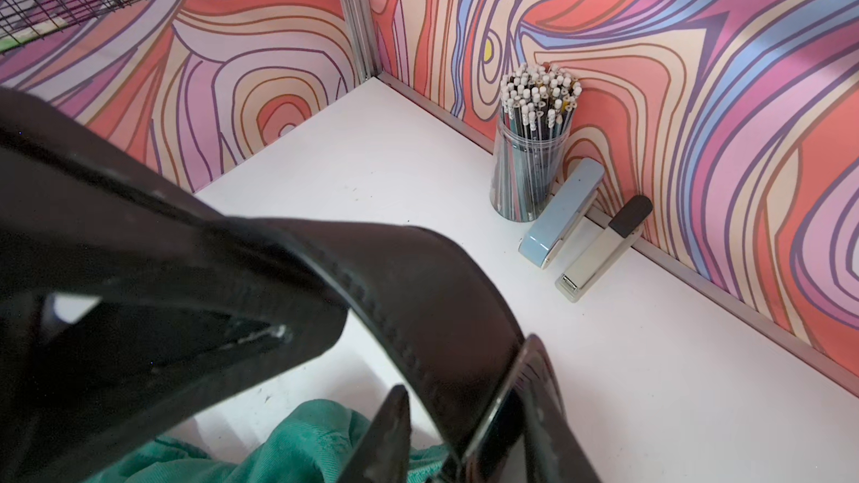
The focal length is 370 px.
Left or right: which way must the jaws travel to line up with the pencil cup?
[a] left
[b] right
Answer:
b
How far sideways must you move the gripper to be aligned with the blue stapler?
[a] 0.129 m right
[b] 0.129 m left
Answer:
a
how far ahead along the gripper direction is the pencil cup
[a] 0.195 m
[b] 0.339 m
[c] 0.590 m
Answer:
b
